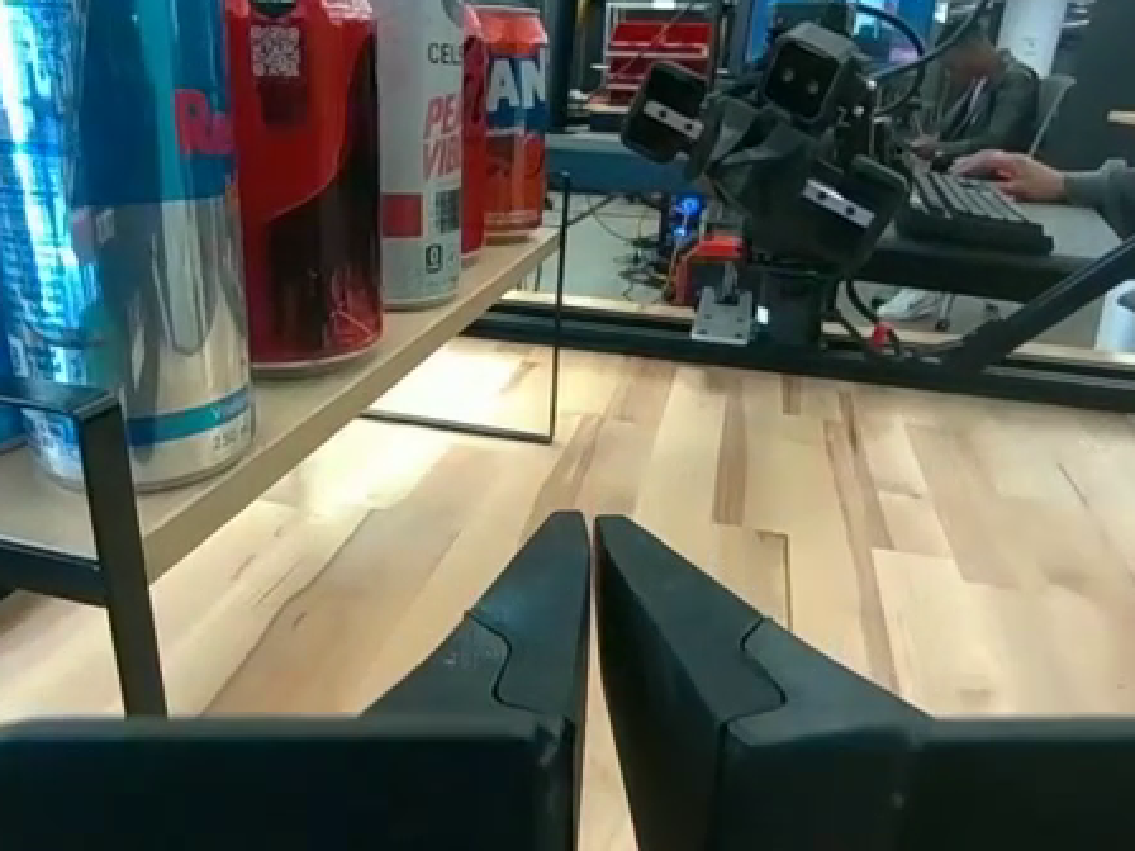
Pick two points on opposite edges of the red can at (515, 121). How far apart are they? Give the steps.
Real size ~ 11.8 cm
Endpoints: (511, 9), (521, 237)
Size in the image = sqrt((521 - 511)**2 + (237 - 9)**2) = 228 px
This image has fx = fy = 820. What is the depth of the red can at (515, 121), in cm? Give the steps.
Depth = focal length * real size / size in the image = 820 * 11.8 / 228 = 42.4 cm
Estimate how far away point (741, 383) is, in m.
0.68
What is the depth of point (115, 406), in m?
0.16
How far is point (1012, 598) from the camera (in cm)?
40.8
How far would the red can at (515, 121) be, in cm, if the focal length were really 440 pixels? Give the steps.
Depth = focal length * real size / size in the image = 440 * 11.8 / 228 = 22.8 cm
